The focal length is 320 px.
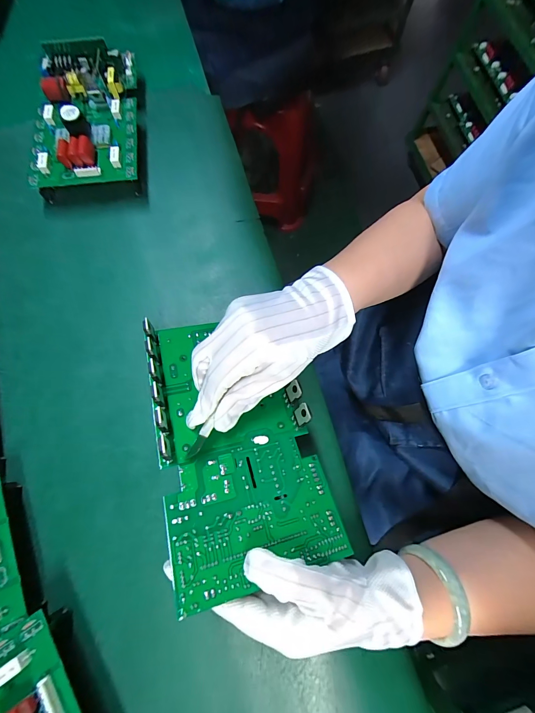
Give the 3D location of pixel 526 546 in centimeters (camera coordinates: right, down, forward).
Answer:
(23.3, 17.1, 28.4)

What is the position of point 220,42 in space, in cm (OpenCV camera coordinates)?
(-9.6, -64.2, 64.7)

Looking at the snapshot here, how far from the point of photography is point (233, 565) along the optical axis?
21.7 centimetres

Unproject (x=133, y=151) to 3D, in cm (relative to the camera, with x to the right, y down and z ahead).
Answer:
(-16.1, -24.6, 37.9)

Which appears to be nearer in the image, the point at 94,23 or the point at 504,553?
the point at 504,553

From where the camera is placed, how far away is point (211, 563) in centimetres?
21.6

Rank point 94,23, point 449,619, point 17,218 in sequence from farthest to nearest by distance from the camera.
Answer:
point 94,23 → point 17,218 → point 449,619

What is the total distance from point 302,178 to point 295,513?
156.2 cm

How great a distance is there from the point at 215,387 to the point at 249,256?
194 mm

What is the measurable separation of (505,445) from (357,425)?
0.176 meters

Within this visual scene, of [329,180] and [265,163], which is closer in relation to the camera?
[265,163]

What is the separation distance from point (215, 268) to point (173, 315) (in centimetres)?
7.2

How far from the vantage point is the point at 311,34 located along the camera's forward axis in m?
0.749

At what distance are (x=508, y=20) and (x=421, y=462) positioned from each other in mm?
1105

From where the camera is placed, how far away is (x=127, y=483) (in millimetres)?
300

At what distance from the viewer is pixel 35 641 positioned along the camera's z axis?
0.236 metres

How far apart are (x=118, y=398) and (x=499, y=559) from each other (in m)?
0.384

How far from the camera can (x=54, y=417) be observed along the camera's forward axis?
1.047 feet

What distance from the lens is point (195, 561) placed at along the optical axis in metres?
0.215

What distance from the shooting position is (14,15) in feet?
1.624

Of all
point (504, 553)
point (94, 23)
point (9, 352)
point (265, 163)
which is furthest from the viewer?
point (265, 163)

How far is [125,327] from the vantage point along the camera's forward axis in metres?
0.350
